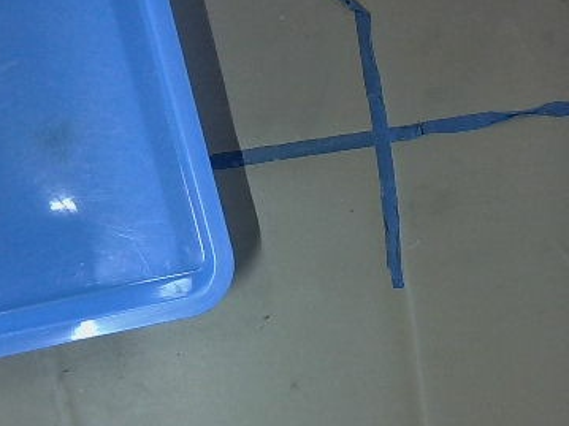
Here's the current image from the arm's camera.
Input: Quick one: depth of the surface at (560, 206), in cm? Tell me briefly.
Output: The distance from the camera to the surface at (560, 206) is 46.8 cm.
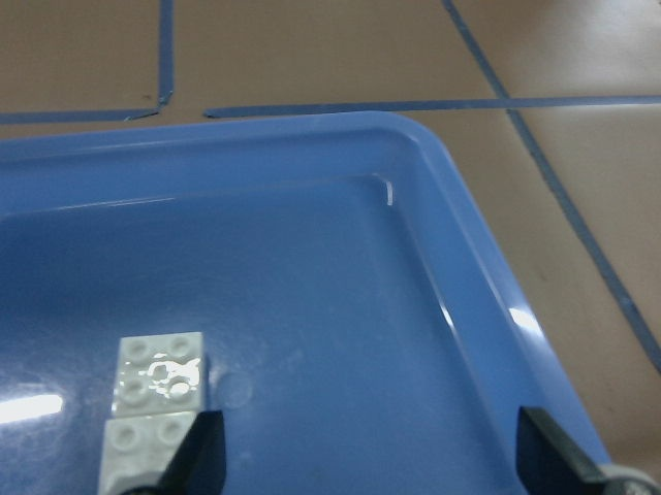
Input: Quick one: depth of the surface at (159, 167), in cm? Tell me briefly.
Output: The distance from the camera to the surface at (159, 167) is 25.1 cm.
